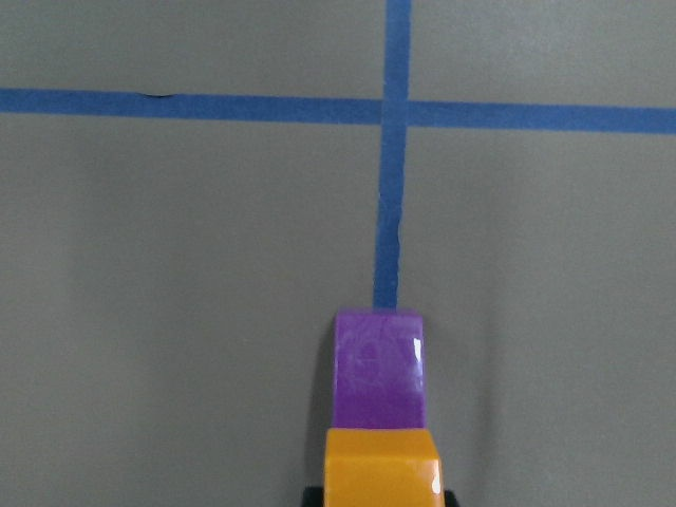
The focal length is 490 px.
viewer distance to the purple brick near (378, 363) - 7in
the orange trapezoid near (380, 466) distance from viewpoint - 5in
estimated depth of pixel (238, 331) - 8in
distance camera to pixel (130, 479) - 8in
